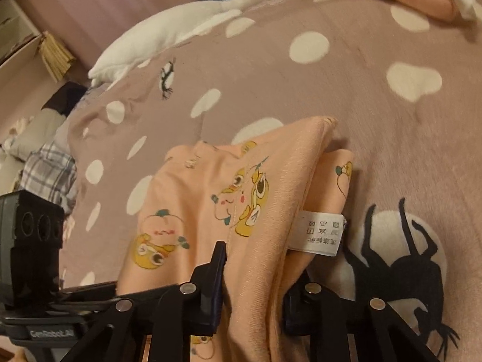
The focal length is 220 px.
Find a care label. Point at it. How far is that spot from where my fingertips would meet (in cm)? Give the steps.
Where the fingertips would meet: at (250, 252), depth ≈ 12.9 cm
Care label: at (319, 233), depth ≈ 8.9 cm
Ahead = object depth − fingertip depth = 8.9 − 12.9 = -4.0 cm
Right of the fingertips ≈ 2.9 cm
Down from the fingertips ≈ -1.9 cm
Straight-line distance = √(ahead² + right² + down²) = √((-4.0)² + 2.9² + (-1.9)²) = 5.3 cm
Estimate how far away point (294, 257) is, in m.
0.087
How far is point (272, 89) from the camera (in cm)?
26.6
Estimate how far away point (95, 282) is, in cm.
23.5
